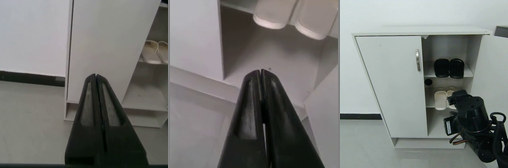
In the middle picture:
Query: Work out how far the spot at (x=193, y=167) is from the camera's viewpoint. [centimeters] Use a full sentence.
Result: From where the picture was taken, the spot at (x=193, y=167) is about 75.9cm away.
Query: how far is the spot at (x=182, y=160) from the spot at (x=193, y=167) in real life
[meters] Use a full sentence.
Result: The spot at (x=193, y=167) and the spot at (x=182, y=160) are 0.050m apart.
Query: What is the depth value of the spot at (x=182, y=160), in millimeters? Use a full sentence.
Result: Relative to the camera, the spot at (x=182, y=160) sits at a depth of 767mm.
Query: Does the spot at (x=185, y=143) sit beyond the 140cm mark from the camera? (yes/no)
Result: No
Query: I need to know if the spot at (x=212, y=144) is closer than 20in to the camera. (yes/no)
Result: No
